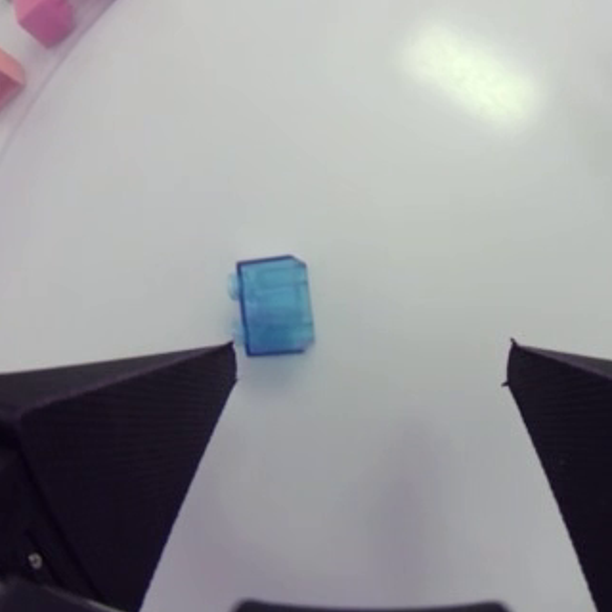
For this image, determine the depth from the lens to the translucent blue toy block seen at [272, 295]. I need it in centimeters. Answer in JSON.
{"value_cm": 13.3}
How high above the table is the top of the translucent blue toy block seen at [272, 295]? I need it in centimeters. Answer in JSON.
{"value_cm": 3.1}
